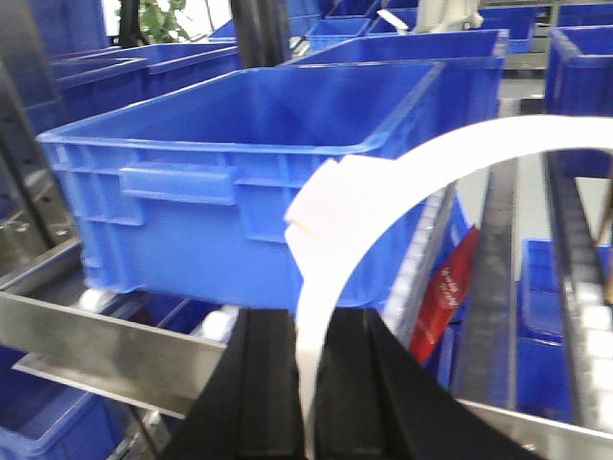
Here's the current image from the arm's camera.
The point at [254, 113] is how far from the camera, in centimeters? The depth is 80.2 cm.
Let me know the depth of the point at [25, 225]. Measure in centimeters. 60.2 cm or so.
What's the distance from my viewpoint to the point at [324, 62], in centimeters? 96.5 cm.
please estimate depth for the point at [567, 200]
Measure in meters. The depth is 0.631 m.
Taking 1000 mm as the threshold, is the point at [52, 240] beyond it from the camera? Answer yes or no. no
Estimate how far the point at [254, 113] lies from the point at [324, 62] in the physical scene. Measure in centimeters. roughly 24.7 cm
